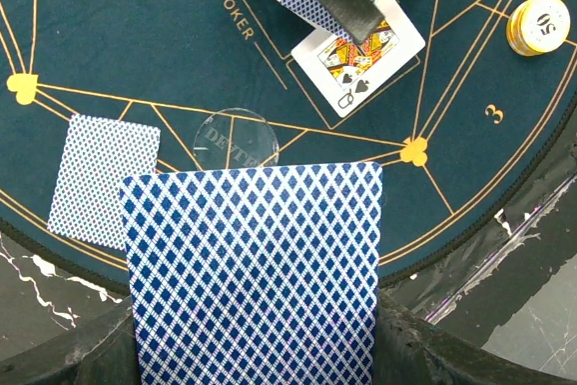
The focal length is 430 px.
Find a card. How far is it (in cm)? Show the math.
Position in the image: (348, 69)
Endpoints: (316, 84), (404, 15)
Size in the image = √((404 − 316)² + (84 − 15)²) = 112 px
Real size ≈ 8.6 cm
Distance from the camera = focal length × real size ÷ size in the image = 430 × 8.6 ÷ 112 = 33.0 cm
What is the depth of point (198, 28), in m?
0.307
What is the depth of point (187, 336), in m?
0.104
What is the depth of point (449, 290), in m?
0.372
